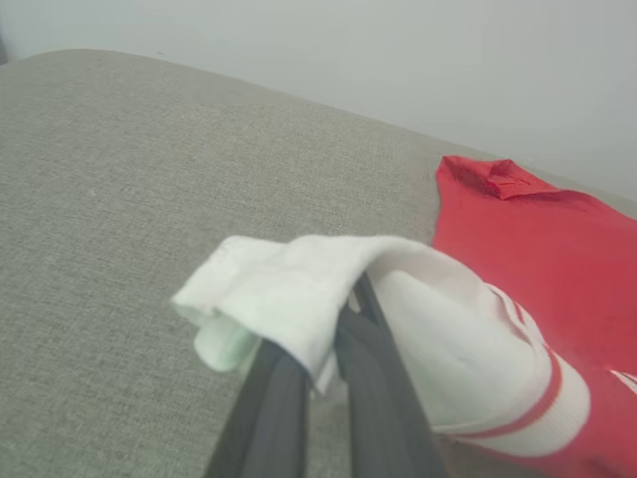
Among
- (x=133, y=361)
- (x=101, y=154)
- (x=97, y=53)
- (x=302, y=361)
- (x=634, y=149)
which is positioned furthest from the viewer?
(x=634, y=149)

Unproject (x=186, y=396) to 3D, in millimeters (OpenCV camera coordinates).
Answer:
(-53, 64, 171)

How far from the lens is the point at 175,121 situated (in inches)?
13.25

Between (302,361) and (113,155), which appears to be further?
(113,155)

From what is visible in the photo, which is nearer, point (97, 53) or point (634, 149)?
point (97, 53)

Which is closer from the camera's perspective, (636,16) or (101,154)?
(101,154)

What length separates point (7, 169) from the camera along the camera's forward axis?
256 millimetres

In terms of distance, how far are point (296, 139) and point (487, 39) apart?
1.160 feet

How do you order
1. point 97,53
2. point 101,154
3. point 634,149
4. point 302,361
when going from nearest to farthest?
point 302,361 < point 101,154 < point 97,53 < point 634,149

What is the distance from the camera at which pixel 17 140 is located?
0.915 feet

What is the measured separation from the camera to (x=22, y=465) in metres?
0.146

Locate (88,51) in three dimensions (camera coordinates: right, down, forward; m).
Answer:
(-0.247, -0.202, 0.445)

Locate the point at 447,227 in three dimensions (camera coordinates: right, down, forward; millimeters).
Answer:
(93, -9, 290)

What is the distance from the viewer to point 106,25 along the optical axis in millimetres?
642

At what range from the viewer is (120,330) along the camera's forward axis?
18.8 centimetres

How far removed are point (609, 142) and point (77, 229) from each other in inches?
26.69

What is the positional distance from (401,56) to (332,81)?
4.21 inches

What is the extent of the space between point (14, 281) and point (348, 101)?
51.6 cm

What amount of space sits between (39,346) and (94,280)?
0.038m

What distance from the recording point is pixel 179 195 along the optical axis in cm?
26.2

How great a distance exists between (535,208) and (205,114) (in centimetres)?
29.0

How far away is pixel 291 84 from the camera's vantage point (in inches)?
24.64

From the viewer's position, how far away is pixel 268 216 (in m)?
0.261
